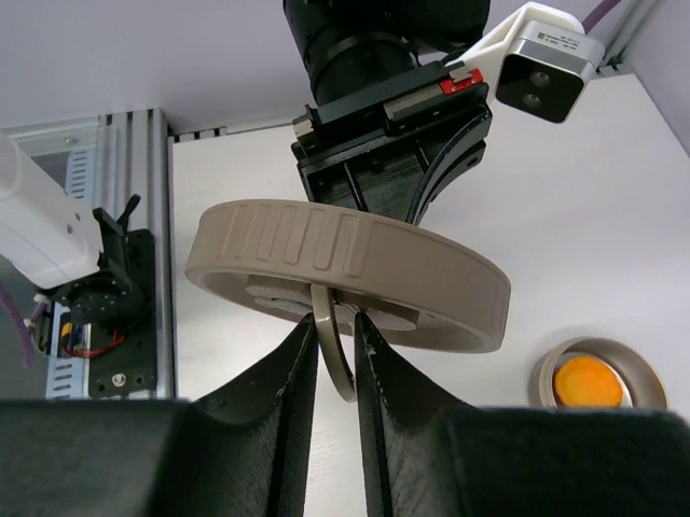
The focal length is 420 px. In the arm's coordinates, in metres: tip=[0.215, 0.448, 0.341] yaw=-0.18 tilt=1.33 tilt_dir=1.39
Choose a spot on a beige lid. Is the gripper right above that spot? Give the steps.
Beige lid: pixel (432, 295)
Going straight down, the gripper lands at: (334, 319)
Offset right in the image: about 0.027 m
Offset up in the image: about -0.004 m
Image right, in the arm's axes = (cos(yaw), sin(yaw)) = (cos(-0.18), sin(-0.18)) = (0.984, -0.179)
Image up, in the arm's axes = (-sin(yaw), cos(yaw)) = (0.179, 0.984)
Move = offset right * image right + offset up * image up = 0.027 * (0.984, -0.179) + (-0.004) * (0.179, 0.984) = (0.026, -0.009) m
New position = tip + move = (0.215, 0.448) + (0.026, -0.009) = (0.241, 0.439) m
Distance to move = sqrt(0.026^2 + (-0.009)^2) = 0.028 m
Lined up (within 0.02 m)? 0.028 >= 0.02, so no
